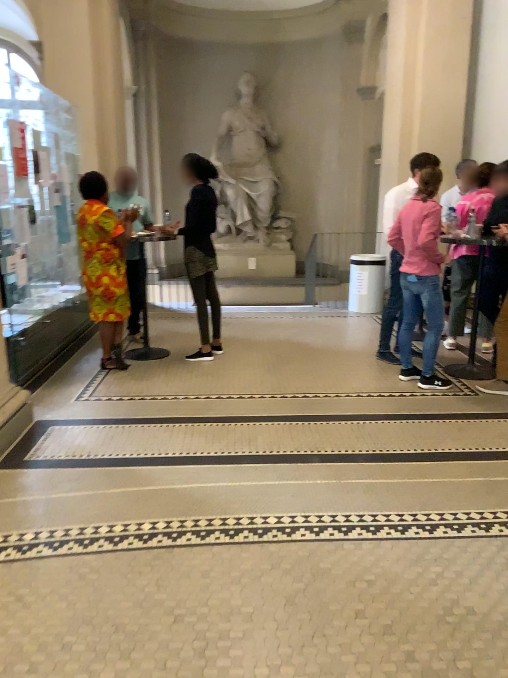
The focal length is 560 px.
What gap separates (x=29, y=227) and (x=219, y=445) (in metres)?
2.49

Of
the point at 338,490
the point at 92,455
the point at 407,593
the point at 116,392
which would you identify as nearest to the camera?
the point at 407,593

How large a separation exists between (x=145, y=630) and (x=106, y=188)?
3.49 m

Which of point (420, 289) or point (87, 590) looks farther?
point (420, 289)

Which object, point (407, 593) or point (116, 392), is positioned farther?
point (116, 392)

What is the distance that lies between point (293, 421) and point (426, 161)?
2142 mm

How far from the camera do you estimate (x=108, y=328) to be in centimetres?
471

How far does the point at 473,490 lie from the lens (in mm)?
2768

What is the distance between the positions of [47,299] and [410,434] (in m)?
3.11

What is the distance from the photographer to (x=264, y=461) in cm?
312

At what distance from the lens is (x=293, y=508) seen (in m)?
2.62

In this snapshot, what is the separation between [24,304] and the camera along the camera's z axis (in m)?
4.38

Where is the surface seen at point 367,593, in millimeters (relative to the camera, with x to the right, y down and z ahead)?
(418, 950, 2090)

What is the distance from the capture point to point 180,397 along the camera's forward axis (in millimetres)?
4141

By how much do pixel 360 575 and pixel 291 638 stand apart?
44cm

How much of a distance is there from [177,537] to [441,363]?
3.24 m

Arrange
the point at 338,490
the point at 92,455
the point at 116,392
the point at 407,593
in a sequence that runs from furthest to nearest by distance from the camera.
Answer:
the point at 116,392, the point at 92,455, the point at 338,490, the point at 407,593

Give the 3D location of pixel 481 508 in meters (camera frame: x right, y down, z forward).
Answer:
(1.05, 0.79, 2.60)

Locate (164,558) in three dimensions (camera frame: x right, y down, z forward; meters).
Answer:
(-0.37, 0.90, 2.29)

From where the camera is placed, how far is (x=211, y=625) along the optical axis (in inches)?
76.1

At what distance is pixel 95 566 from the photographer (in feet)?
7.34

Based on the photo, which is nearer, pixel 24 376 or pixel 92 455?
pixel 92 455

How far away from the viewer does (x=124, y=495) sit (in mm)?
2758
